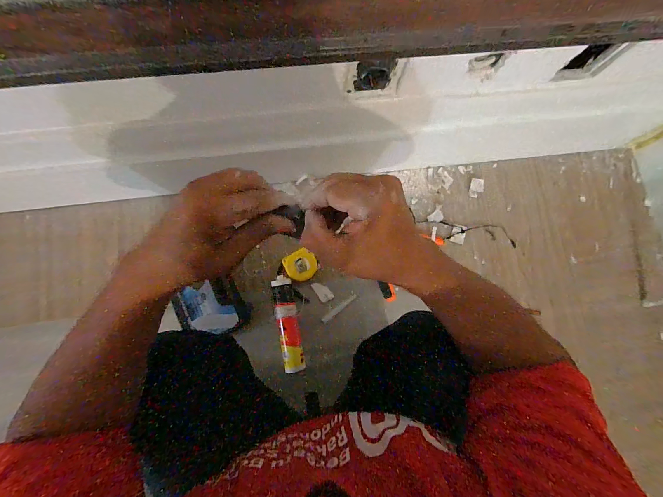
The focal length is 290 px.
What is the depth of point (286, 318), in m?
0.683
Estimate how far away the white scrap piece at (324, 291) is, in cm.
74.9
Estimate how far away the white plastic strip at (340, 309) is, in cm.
73.6
